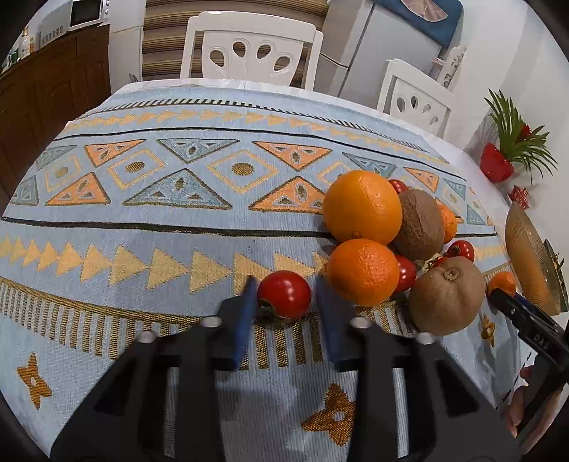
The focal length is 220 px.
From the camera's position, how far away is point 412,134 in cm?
41.8

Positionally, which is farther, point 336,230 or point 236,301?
point 336,230

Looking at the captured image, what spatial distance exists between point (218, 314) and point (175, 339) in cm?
2.3

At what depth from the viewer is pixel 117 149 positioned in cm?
16.5

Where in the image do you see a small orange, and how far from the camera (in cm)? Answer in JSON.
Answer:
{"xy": [362, 272], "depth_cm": 10.9}

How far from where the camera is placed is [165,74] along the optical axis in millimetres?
1168

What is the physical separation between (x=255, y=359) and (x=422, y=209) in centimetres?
15.8

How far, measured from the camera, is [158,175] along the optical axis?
15.7 cm

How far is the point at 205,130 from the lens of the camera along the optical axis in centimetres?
20.6

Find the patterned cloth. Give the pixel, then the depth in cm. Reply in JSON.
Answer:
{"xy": [160, 227], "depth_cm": 13.2}

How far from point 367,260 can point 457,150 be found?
2.524 feet

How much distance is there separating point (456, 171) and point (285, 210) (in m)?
0.40

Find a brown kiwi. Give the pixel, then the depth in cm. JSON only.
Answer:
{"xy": [420, 224], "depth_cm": 14.6}

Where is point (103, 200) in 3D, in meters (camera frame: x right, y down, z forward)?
(-0.143, -0.021, 0.129)

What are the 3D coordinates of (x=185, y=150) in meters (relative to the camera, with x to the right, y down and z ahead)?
(-0.094, -0.073, 0.183)

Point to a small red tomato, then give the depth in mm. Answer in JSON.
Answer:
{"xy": [283, 299], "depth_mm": 104}

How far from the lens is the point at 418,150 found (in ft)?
1.09

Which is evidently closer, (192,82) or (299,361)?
(299,361)

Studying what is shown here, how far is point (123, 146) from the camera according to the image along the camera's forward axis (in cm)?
16.8

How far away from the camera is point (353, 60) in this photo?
79.7 centimetres

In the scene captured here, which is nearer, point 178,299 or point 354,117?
point 178,299
